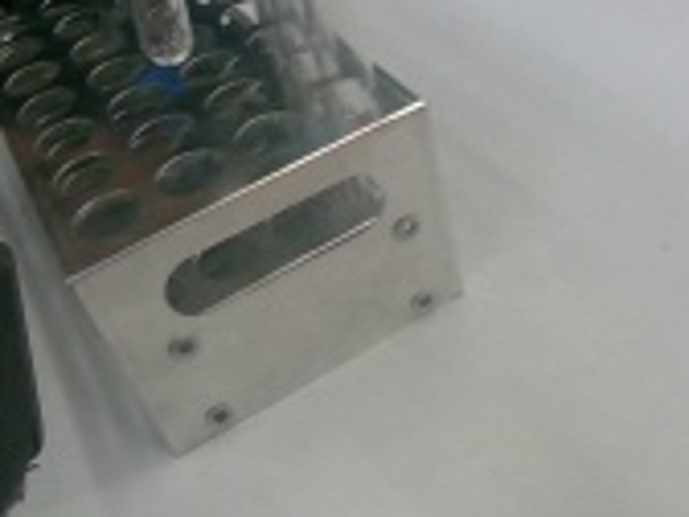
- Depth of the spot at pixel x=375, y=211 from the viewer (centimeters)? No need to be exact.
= 25
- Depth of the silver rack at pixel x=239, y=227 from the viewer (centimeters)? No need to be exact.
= 23
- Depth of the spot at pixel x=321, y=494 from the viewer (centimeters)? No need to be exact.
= 24
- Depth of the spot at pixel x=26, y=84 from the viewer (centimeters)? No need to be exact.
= 30
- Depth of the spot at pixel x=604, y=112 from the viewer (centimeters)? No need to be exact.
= 33
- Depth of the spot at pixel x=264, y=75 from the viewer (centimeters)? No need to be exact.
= 26
